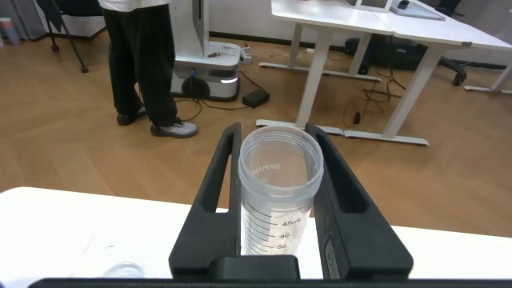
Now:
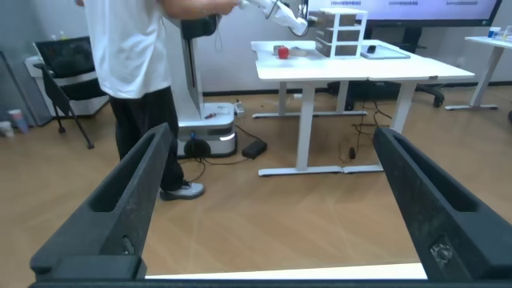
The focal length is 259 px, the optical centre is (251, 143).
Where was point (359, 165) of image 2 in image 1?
[362, 131]
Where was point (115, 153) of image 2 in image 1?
[110, 80]
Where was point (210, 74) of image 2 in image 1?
[221, 11]
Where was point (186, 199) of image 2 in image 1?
[176, 137]
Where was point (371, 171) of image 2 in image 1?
[373, 139]
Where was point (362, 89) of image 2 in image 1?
[381, 54]
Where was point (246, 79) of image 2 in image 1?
[258, 22]
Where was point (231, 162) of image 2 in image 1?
[230, 107]
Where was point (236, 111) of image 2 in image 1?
[242, 56]
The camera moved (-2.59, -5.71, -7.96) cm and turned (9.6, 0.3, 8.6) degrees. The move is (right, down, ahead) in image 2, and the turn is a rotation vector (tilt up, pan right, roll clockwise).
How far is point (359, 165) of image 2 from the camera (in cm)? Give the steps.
Match in image 1: (362, 131)
Lens distortion: small
With the camera's turn undone = (362, 131) rotated by (-9.6, -0.3, -8.6) degrees = (361, 158)
Shift in y = 158 - 165 = -7 px, too small to triangulate
Estimated depth ≈ 189.3 cm
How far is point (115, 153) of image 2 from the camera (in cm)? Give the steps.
Match in image 1: (110, 80)
Lens distortion: small
With the camera's turn undone = (110, 80) rotated by (-9.6, -0.3, -8.6) degrees = (106, 146)
Shift in x = 106 - 115 = -9 px, too small to triangulate
Estimated depth ≈ 209.7 cm
